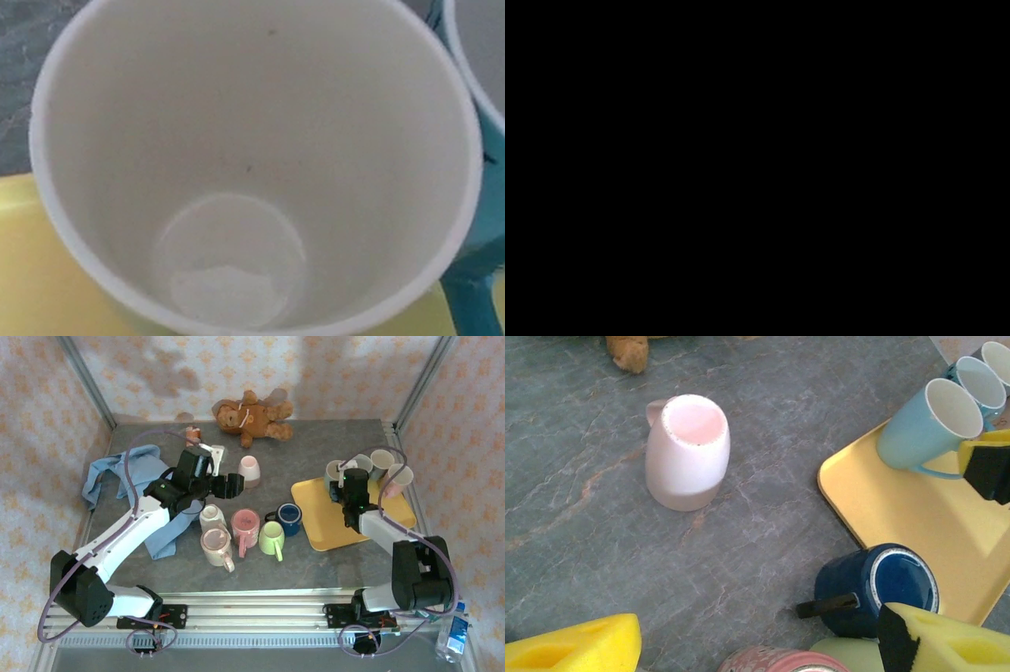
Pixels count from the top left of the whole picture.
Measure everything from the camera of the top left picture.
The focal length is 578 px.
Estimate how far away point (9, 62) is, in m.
0.229
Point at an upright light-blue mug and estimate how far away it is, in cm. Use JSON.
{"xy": [249, 174], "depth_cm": 17.2}
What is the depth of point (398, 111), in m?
0.126
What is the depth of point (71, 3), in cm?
24.7
